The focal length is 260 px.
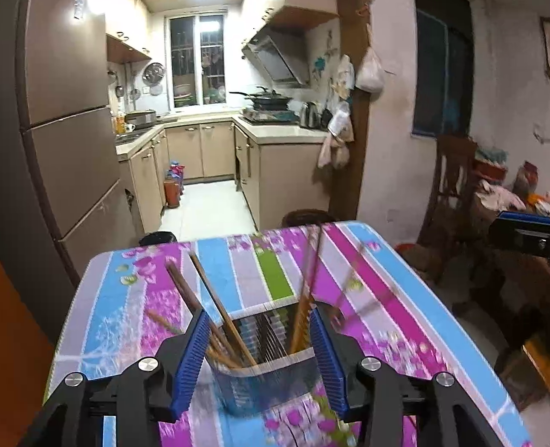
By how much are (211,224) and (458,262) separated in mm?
2146

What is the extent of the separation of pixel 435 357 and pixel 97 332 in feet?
2.03

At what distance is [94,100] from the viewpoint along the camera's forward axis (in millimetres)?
769

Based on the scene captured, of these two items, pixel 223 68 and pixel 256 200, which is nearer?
pixel 256 200

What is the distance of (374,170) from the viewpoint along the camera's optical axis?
4.996 feet

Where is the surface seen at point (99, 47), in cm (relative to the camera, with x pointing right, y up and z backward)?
(-70.0, 75.7, -71.9)

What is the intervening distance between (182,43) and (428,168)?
3.15 meters

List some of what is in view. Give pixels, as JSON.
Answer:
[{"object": "blurred metal slotted utensil holder", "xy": [272, 355]}]

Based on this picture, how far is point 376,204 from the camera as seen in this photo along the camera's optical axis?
165.3cm

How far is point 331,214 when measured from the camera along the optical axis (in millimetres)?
1935

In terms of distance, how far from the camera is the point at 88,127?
74.4cm

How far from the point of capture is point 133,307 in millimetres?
443

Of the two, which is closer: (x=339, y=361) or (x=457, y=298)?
(x=339, y=361)

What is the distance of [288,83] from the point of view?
88.25 inches

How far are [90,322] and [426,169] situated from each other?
6.582 ft

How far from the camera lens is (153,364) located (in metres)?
0.07

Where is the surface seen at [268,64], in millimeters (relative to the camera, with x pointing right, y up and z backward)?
(-42, 1631, -2325)
